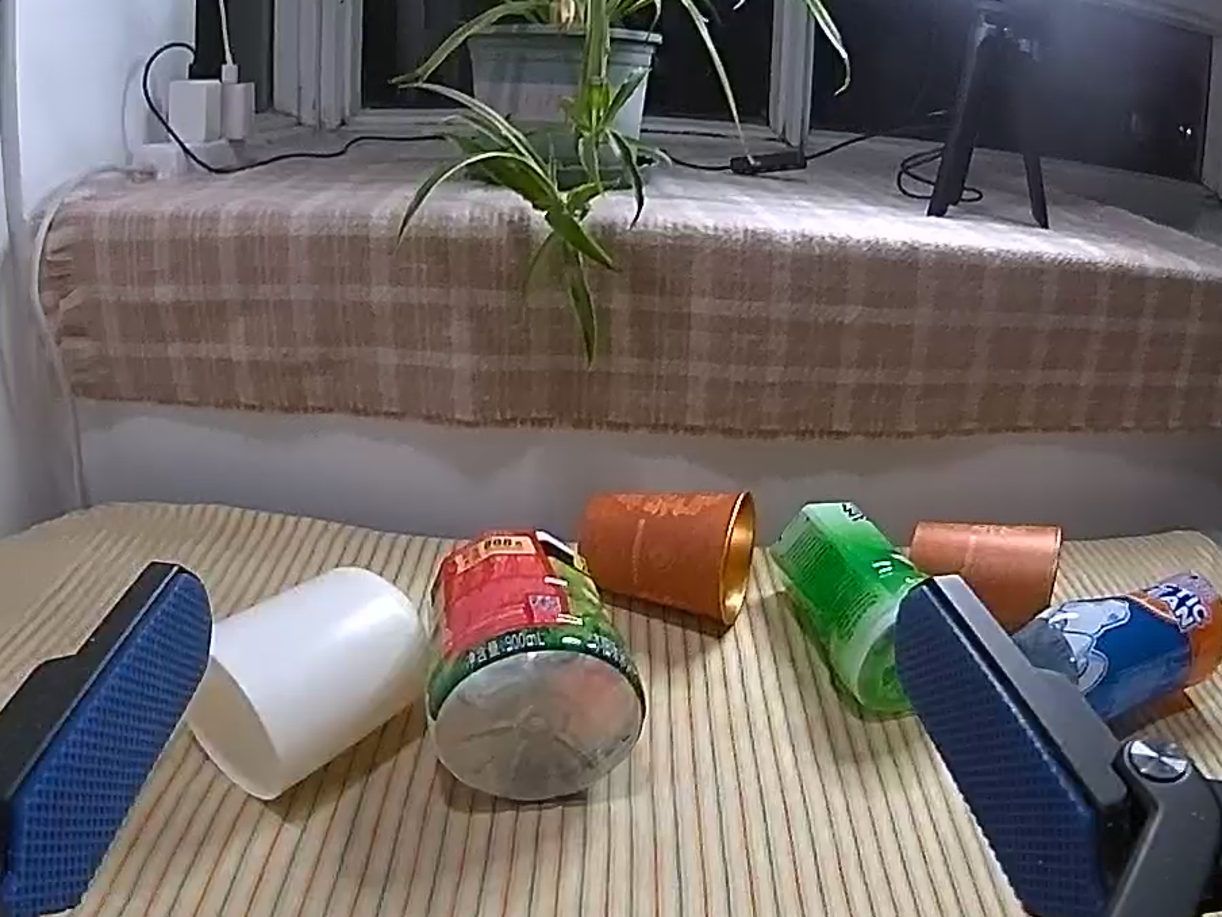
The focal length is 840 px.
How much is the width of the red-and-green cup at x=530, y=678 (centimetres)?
7.7
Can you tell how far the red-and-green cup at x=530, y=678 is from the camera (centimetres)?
28.6
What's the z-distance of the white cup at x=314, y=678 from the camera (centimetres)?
29.5
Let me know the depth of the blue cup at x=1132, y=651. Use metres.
0.300
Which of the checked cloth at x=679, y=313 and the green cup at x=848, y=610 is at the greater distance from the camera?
checked cloth
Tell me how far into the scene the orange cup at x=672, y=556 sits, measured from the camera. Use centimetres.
41.2
